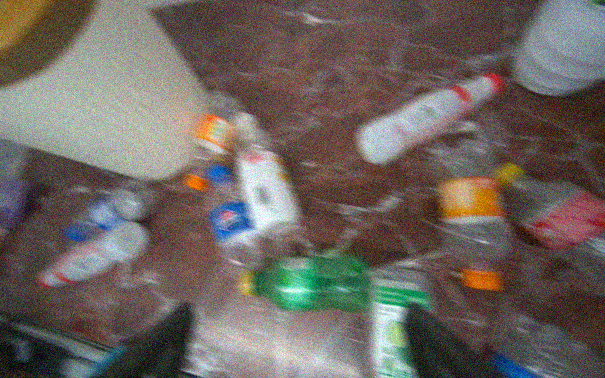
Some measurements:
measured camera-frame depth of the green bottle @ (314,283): 9.8 inches
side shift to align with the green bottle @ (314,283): 0.8 inches to the right
